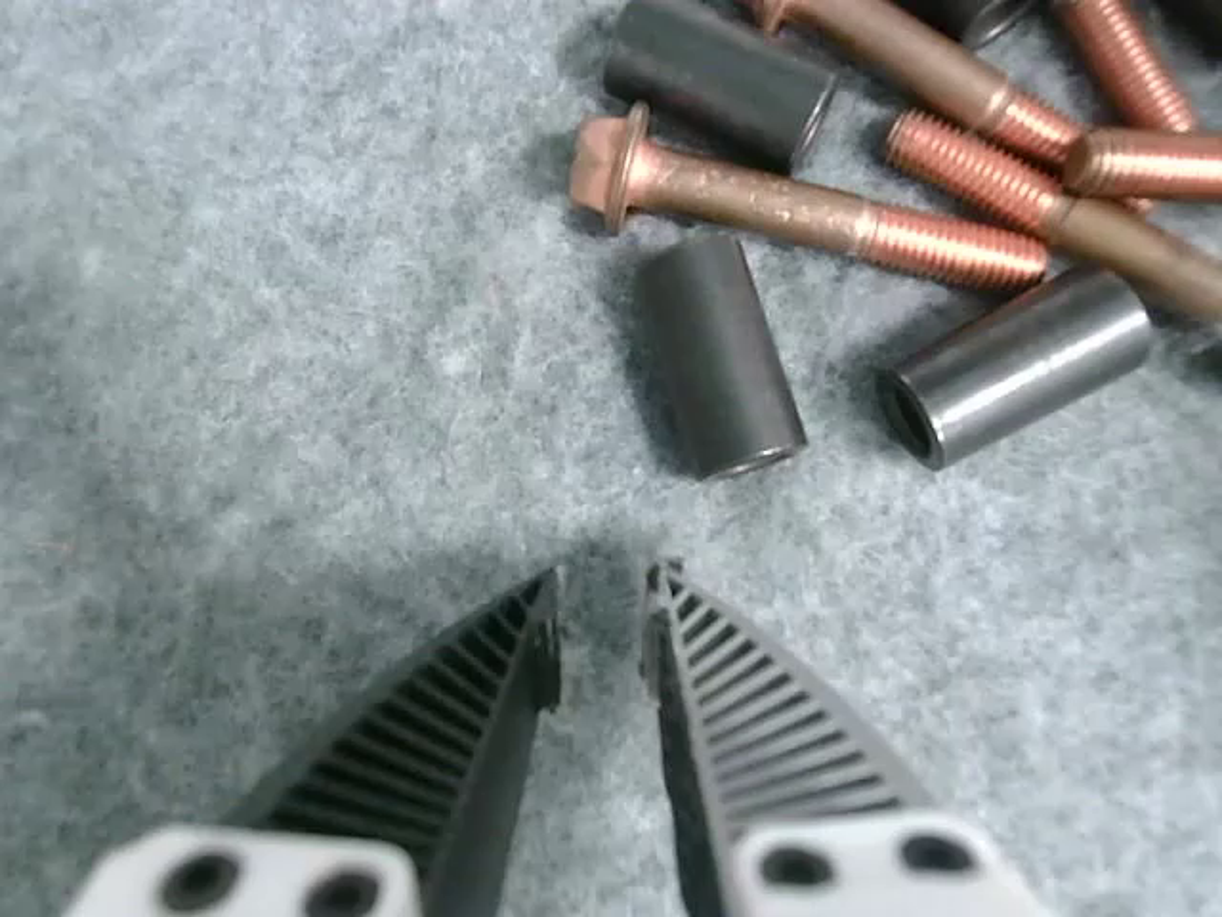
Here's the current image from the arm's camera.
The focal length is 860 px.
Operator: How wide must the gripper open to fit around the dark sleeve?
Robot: ~1.8 centimeters
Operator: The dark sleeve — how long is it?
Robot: ~3.5 centimeters
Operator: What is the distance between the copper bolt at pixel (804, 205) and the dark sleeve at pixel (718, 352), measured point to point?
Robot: ~2.7 centimeters
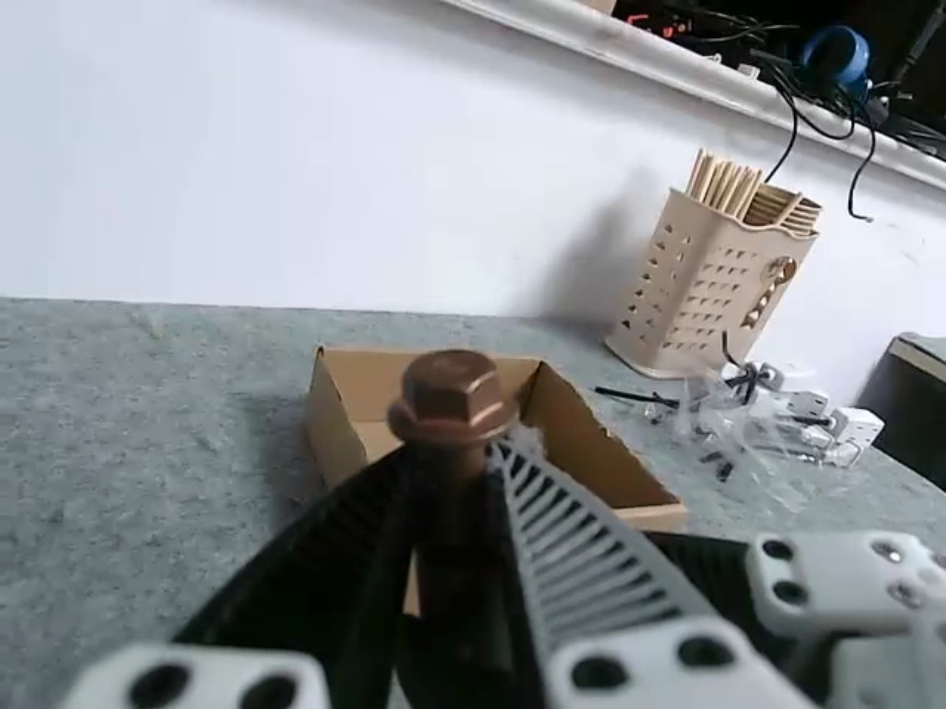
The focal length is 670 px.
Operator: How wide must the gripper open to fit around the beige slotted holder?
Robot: ~16.0 centimeters
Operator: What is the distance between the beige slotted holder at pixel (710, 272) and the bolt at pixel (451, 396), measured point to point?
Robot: ~61.7 centimeters
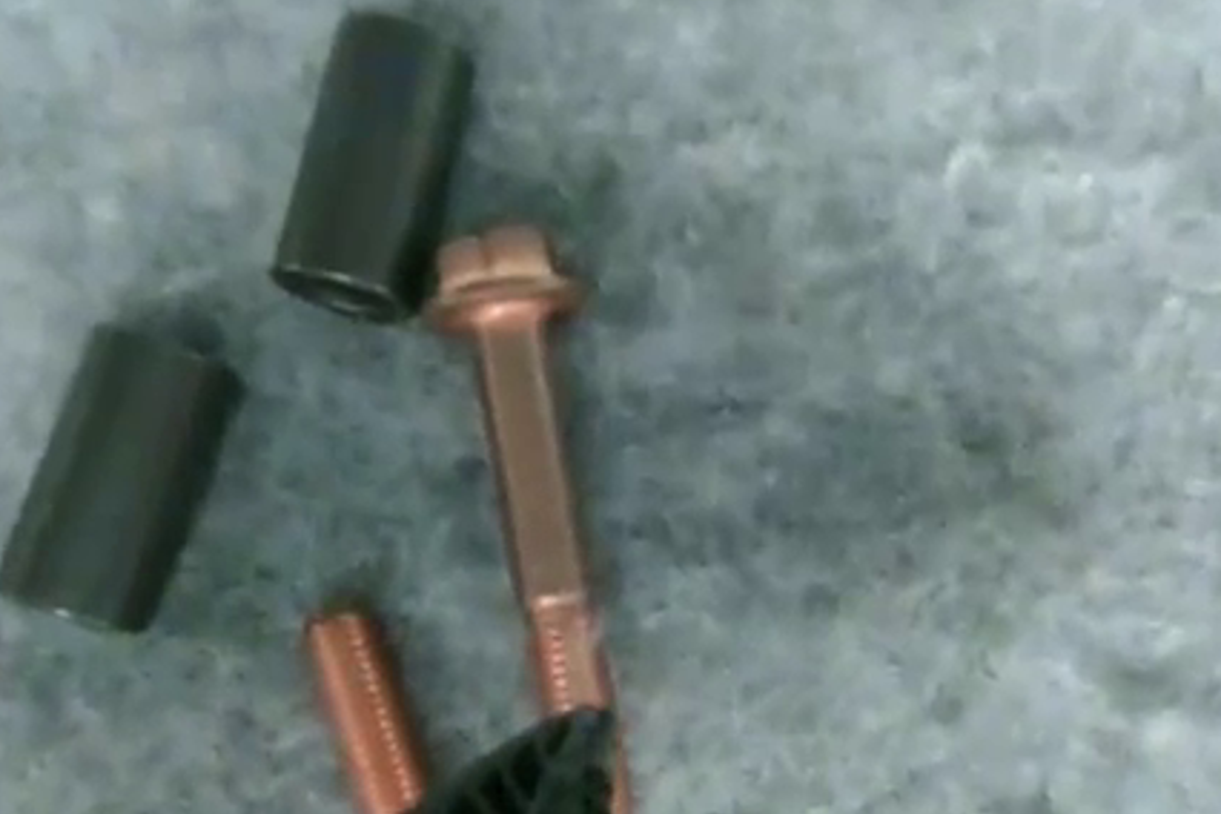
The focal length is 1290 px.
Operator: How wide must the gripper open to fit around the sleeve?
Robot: ~1.8 centimeters
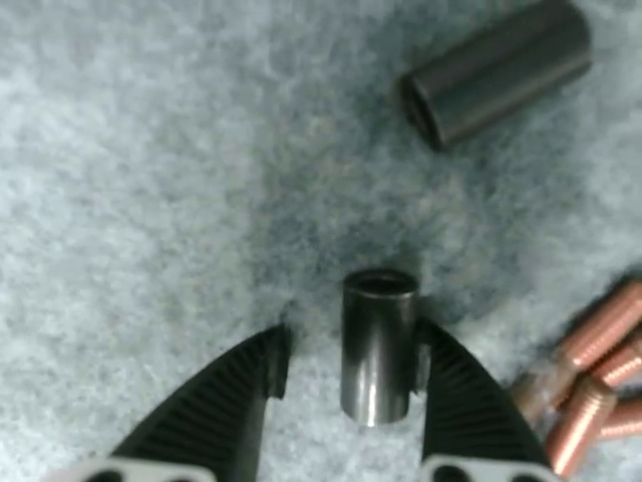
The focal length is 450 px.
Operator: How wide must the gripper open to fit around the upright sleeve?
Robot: ~1.8 centimeters
